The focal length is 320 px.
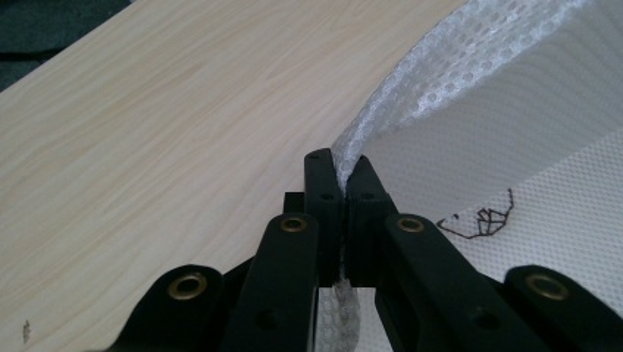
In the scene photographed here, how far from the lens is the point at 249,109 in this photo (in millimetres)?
273

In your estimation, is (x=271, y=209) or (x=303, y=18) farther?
(x=303, y=18)

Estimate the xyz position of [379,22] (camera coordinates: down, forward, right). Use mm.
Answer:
(-138, 285, 61)

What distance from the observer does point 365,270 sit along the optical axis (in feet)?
0.282

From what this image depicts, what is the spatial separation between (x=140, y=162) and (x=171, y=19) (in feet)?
0.482

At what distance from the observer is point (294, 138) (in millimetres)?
261

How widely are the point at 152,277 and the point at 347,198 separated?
0.694 ft

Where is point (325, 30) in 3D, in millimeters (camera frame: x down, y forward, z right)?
(-133, 288, 12)

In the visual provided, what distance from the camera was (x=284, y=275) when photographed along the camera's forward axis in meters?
0.060

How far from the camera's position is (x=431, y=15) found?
282mm

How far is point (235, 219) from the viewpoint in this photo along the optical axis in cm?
24.7

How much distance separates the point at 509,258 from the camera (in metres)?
0.217

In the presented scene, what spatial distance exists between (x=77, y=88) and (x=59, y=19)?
130.9 cm

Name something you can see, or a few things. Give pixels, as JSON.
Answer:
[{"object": "mesh", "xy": [454, 81]}]

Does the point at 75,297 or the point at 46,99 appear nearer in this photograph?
the point at 75,297

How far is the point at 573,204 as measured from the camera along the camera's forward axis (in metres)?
0.221

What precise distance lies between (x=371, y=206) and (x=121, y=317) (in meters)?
0.238

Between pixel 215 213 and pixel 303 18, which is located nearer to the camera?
pixel 215 213
